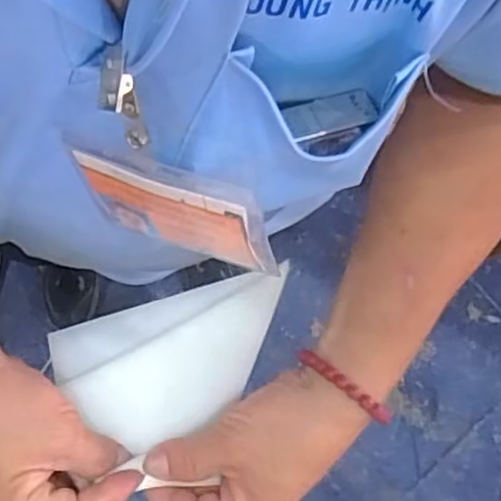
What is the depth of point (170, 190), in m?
0.296
